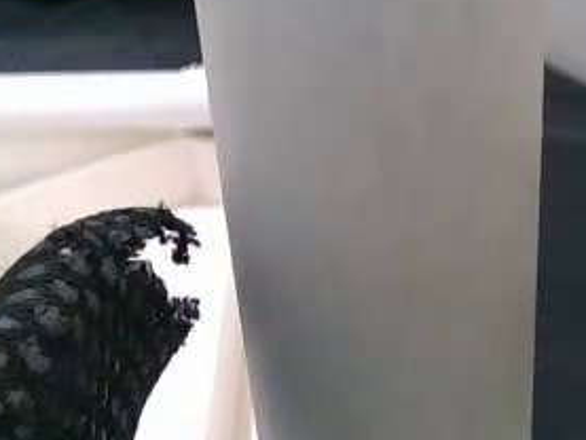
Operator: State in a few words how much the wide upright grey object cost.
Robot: Can't tell from the photo.
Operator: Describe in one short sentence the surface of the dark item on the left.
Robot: It is black with scattered grey patches.
Operator: Checking: how far is the spot @ (373, 166) from my camera right now (cm)?
Robot: 8.0
Operator: If you measured straight from the spot @ (373, 166) to the surface at (487, 45) with a ruler, what would you get (cm)?
Robot: 1.5
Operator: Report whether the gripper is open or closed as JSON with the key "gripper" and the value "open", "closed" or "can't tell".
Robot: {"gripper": "can't tell"}
